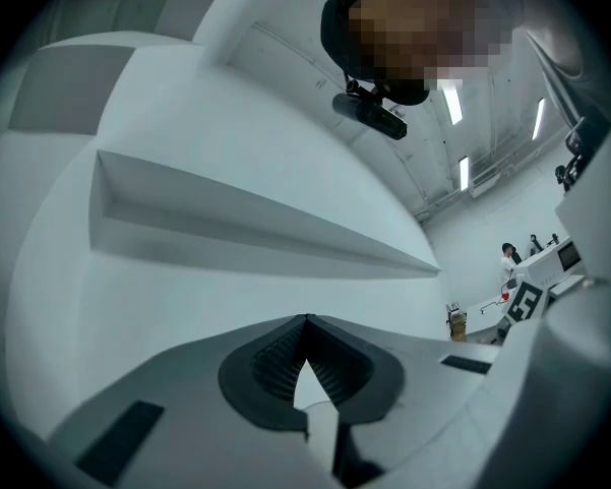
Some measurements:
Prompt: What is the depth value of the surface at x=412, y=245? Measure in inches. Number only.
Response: 54.0

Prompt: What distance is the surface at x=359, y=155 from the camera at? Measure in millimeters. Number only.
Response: 1879

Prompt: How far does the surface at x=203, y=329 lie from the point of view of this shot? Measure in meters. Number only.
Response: 0.277

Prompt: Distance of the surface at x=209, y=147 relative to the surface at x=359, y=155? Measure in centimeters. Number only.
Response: 210.4

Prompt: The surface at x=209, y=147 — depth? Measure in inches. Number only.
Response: 12.2

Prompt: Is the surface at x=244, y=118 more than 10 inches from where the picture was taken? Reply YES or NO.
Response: YES

